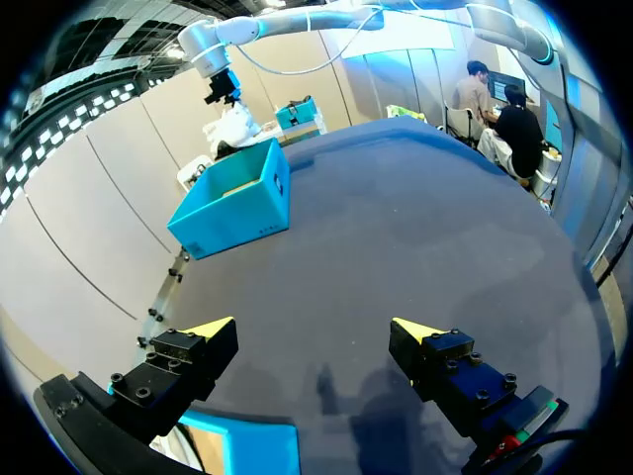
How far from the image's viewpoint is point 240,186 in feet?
2.573

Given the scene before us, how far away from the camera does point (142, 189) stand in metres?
1.541

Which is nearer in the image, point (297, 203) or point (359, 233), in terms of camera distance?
point (359, 233)

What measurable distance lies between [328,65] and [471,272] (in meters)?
2.321

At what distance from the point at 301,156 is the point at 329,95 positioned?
1.642 meters

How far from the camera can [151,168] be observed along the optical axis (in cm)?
163.7

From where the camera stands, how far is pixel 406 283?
0.309m

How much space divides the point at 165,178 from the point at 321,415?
251.1 centimetres

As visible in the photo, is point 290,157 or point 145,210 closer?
point 290,157

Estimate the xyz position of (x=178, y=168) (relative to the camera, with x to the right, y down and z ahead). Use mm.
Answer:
(-1626, -881, 2004)

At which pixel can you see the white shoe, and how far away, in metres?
(232, 123), 0.418 metres

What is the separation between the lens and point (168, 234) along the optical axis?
1871 mm

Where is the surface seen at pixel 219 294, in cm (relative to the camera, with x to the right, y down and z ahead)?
(-21.2, 11.5, 42.0)

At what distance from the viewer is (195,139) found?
2.029 metres

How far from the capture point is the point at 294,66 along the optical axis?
1.641 m

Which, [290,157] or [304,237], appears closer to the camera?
[304,237]

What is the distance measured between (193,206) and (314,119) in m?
1.317

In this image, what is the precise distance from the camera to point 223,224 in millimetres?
463
